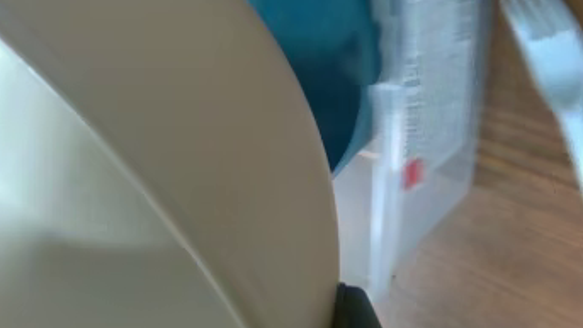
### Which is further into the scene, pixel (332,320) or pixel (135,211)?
That's pixel (135,211).

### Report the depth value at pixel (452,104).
Maybe 9.5 in.

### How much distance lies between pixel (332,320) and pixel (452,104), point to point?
Around 7.0 in, point to point.

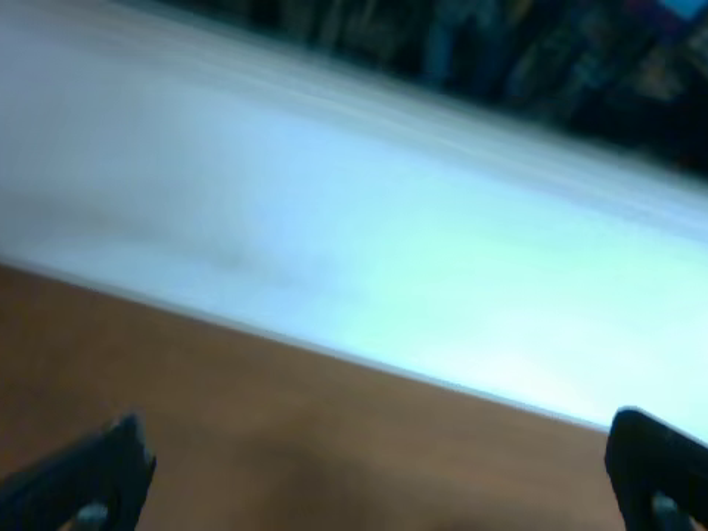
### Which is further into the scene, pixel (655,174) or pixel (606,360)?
That's pixel (606,360).

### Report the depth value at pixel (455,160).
Maybe 18.1 in.

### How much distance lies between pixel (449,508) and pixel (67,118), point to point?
Around 24.0 in, point to point.

